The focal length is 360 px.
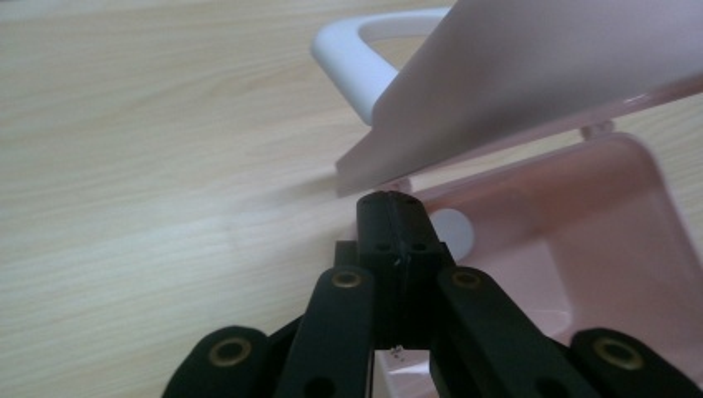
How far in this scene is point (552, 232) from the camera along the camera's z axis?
34.1cm

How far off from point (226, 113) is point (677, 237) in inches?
13.89

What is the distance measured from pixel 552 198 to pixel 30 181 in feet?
1.434

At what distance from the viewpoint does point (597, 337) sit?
6.0 cm

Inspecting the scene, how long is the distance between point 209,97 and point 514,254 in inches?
12.41

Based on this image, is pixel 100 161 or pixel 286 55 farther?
pixel 286 55

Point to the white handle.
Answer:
(357,50)

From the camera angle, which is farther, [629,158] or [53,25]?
[53,25]

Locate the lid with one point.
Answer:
(529, 75)

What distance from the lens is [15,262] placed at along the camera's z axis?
0.868 ft

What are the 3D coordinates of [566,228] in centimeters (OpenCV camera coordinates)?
(19.4, 2.6, 32.4)

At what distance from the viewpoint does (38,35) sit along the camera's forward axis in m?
0.298

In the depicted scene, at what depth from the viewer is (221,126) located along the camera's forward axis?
314 mm

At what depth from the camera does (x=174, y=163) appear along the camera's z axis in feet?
0.986

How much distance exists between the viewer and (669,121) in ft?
1.361

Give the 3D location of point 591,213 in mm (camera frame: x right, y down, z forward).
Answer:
(198, 11, 296)

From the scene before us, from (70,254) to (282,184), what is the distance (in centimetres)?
16.9

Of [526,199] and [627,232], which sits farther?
[526,199]

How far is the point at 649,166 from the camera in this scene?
0.243 m
